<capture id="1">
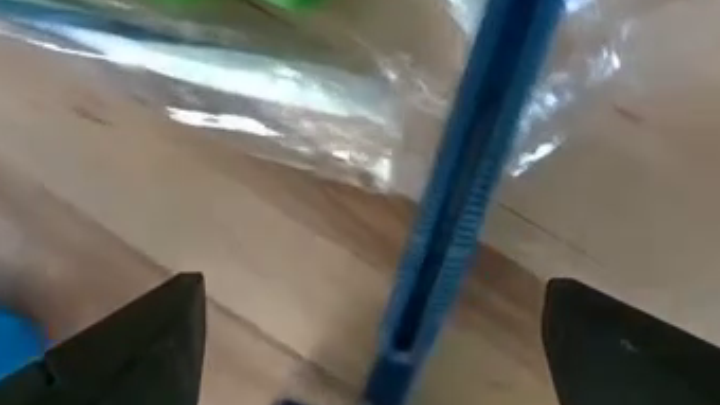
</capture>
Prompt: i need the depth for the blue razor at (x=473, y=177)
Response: Maybe 0.116m.

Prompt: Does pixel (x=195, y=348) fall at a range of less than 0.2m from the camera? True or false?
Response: true

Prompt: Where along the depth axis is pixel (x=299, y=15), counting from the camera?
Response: That's 0.123m.

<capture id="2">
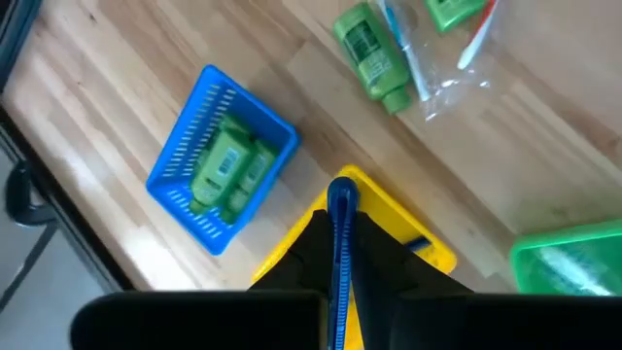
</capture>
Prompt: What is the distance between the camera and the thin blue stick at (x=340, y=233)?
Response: About 0.090m.

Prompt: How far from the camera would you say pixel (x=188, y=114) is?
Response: It's about 0.310m away.

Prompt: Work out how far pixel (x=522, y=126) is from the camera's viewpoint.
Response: 0.263m from the camera.

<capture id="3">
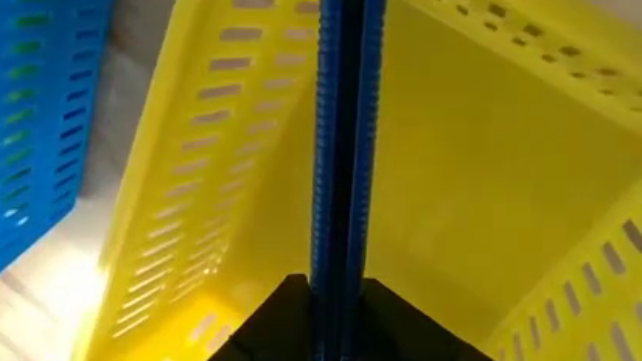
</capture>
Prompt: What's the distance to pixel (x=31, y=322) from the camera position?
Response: I'd estimate 0.256m.

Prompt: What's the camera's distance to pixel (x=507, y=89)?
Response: I'd estimate 0.133m.

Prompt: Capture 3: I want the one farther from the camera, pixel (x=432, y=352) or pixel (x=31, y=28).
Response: The farther one is pixel (x=31, y=28).

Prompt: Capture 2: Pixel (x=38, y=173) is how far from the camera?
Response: 0.482m, roughly.

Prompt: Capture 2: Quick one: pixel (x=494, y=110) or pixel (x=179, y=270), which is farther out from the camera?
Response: Pixel (x=179, y=270) is the more distant one.

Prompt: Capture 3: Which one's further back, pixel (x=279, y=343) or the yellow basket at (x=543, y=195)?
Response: The more distant is the yellow basket at (x=543, y=195).

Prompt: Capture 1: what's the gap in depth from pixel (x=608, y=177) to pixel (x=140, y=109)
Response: 0.022m more distance.

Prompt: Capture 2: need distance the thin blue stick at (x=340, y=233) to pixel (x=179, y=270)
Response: Somewhere around 0.395m.

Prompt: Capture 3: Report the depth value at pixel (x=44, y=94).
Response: 0.156m from the camera.

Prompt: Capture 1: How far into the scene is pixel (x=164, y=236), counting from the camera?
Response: Maybe 0.149m.

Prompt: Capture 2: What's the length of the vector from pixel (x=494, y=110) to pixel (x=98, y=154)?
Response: Roughly 0.500m.

